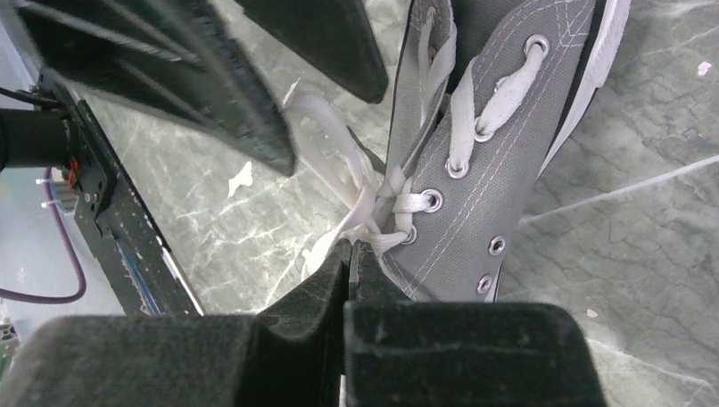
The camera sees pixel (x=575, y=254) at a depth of 17.2 centimeters.
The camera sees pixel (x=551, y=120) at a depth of 13.9 centimeters.
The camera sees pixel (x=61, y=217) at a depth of 50.1 centimeters.
